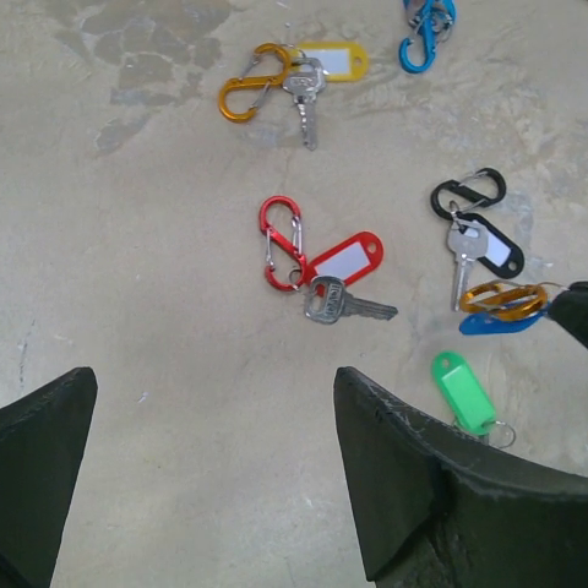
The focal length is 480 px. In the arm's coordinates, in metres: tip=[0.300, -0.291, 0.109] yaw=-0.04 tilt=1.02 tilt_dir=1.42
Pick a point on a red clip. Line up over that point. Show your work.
Red clip: pixel (292, 248)
Spot straight below the gripper: (189, 380)
Error right in the picture ≈ 0.051 m
Error up in the picture ≈ 0.068 m
Picture right, in the arm's axes = (cos(yaw), sin(yaw)) = (cos(-0.04), sin(-0.04)) = (0.999, -0.040)
Picture up, in the arm's axes = (-sin(yaw), cos(yaw)) = (0.040, 0.999)
Move = error right × picture right + error up × picture up = 0.051 × (0.999, -0.040) + 0.068 × (0.040, 0.999) = (0.054, 0.066) m
Target = tip + move = (0.300, -0.291) + (0.054, 0.066) = (0.354, -0.225) m
Distance to move = √(0.054² + 0.066²) = 0.085 m
Lined up before the move (within 0.02 m)? 0.085 ≥ 0.02, so no
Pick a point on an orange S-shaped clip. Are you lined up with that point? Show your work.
Orange S-shaped clip: pixel (262, 82)
Spot straight below the gripper: (189, 380)
Error right in the picture ≈ 0.037 m
Error up in the picture ≈ 0.161 m
Picture right, in the arm's axes = (cos(yaw), sin(yaw)) = (cos(-0.04), sin(-0.04)) = (0.999, -0.040)
Picture up, in the arm's axes = (-sin(yaw), cos(yaw)) = (0.040, 0.999)
Move = error right × picture right + error up × picture up = 0.037 × (0.999, -0.040) + 0.161 × (0.040, 0.999) = (0.043, 0.159) m
Target = tip + move = (0.300, -0.291) + (0.043, 0.159) = (0.343, -0.132) m
Distance to move = √(0.043² + 0.159²) = 0.165 m
Lined up (within 0.02 m)? 0.165 ≥ 0.02, so no
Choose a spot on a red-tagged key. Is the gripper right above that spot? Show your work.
Red-tagged key: pixel (358, 256)
Spot straight below the gripper: (189, 380)
Error right in the picture ≈ 0.090 m
Error up in the picture ≈ 0.066 m
Picture right, in the arm's axes = (cos(yaw), sin(yaw)) = (cos(-0.04), sin(-0.04)) = (0.999, -0.040)
Picture up, in the arm's axes = (-sin(yaw), cos(yaw)) = (0.040, 0.999)
Move = error right × picture right + error up × picture up = 0.090 × (0.999, -0.040) + 0.066 × (0.040, 0.999) = (0.093, 0.062) m
Target = tip + move = (0.300, -0.291) + (0.093, 0.062) = (0.393, -0.229) m
Distance to move = √(0.093² + 0.062²) = 0.112 m
Lined up (within 0.02 m)? 0.112 ≥ 0.02, so no
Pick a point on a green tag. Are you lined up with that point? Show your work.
Green tag: pixel (463, 392)
Spot straight below the gripper: (189, 380)
Error right in the picture ≈ 0.149 m
Error up in the picture ≈ -0.007 m
Picture right, in the arm's axes = (cos(yaw), sin(yaw)) = (cos(-0.04), sin(-0.04)) = (0.999, -0.040)
Picture up, in the arm's axes = (-sin(yaw), cos(yaw)) = (0.040, 0.999)
Move = error right × picture right + error up × picture up = 0.149 × (0.999, -0.040) + (-0.007) × (0.040, 0.999) = (0.149, -0.013) m
Target = tip + move = (0.300, -0.291) + (0.149, -0.013) = (0.449, -0.304) m
Distance to move = √(0.149² + (-0.013)²) = 0.150 m
Lined up (within 0.02 m)? 0.150 ≥ 0.02, so no
